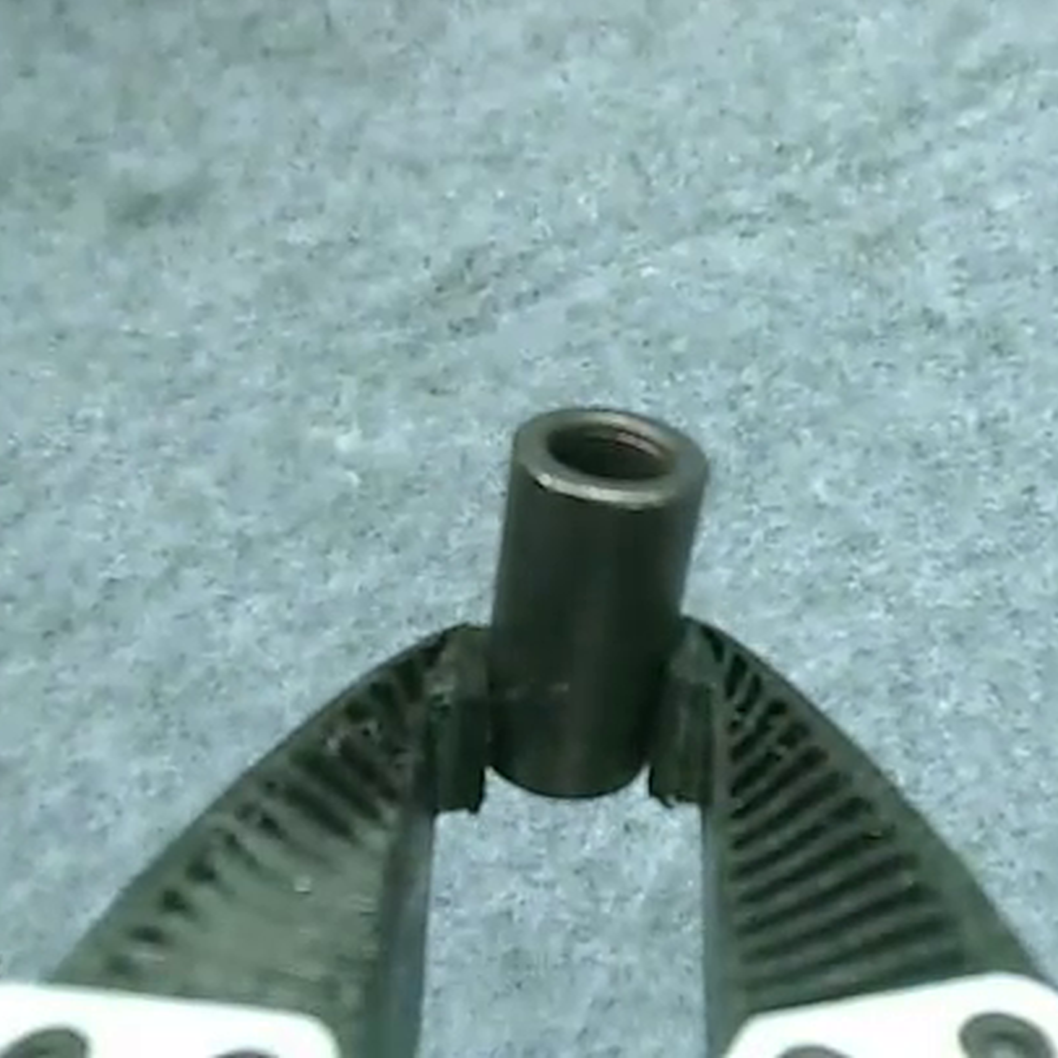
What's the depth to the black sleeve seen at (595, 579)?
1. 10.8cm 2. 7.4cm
1.
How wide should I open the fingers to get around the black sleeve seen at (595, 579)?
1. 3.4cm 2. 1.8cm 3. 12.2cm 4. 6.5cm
2.
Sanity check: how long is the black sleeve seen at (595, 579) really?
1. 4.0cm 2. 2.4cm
1.
